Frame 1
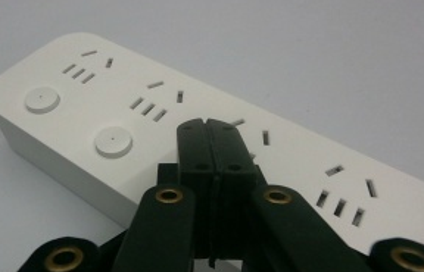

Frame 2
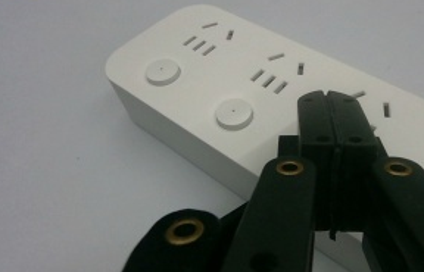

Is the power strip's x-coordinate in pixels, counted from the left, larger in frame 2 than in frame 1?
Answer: yes
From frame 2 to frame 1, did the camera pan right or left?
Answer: right
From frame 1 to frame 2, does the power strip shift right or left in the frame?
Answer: right
